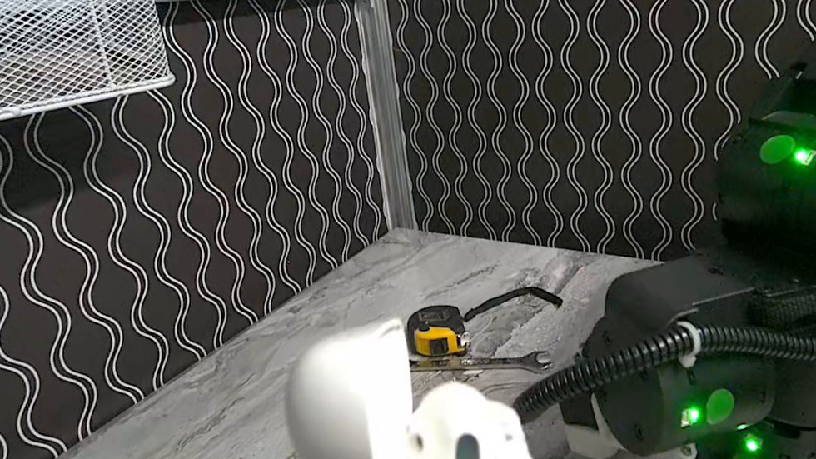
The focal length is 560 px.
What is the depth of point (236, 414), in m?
0.57
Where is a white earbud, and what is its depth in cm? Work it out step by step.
Location: (348, 397)
Edges: (286, 404), (410, 404)
Apparent size = 410 - 286 = 124 px
Real size ~ 1.9 cm
Distance from the camera = focal length * real size / apparent size = 560 * 1.9 / 124 = 8.6 cm
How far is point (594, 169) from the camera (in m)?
0.83
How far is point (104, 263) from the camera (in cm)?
60.8
